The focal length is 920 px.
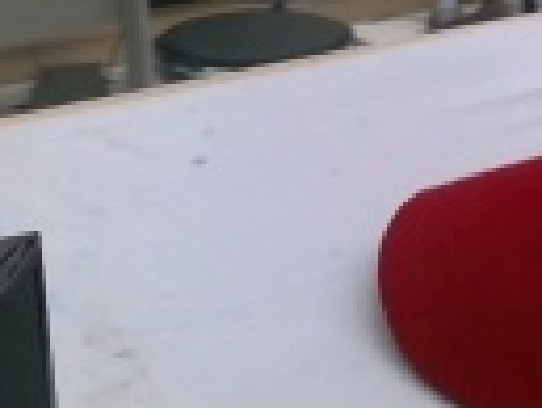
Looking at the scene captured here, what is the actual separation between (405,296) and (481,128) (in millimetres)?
181

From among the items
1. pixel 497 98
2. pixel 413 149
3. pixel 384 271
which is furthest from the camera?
pixel 497 98

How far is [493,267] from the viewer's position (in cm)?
23.8

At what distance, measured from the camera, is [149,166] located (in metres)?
0.391

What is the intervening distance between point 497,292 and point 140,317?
0.359 ft

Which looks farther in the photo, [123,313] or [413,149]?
[413,149]

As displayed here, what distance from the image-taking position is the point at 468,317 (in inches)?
9.33

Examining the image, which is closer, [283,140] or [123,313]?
[123,313]

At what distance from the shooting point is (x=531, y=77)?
47.8 cm

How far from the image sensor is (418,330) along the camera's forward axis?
0.249m

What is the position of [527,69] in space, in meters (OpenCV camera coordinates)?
(0.139, -0.073, 0.493)

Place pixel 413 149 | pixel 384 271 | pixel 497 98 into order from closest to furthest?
pixel 384 271
pixel 413 149
pixel 497 98

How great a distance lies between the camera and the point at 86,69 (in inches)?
95.26

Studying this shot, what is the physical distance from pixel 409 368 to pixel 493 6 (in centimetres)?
246.0

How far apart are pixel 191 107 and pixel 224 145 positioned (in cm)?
5.6

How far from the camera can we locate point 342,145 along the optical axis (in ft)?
1.320

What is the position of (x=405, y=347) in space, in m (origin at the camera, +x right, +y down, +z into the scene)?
(0.038, 0.040, 0.252)

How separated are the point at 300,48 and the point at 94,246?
108.8 cm

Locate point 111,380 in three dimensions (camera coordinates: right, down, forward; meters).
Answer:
(-0.044, 0.049, 0.252)

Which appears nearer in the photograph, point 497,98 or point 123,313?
point 123,313

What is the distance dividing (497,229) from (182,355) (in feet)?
0.313

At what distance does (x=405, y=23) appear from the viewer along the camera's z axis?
3.041 m

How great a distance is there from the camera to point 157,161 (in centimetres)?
39.4
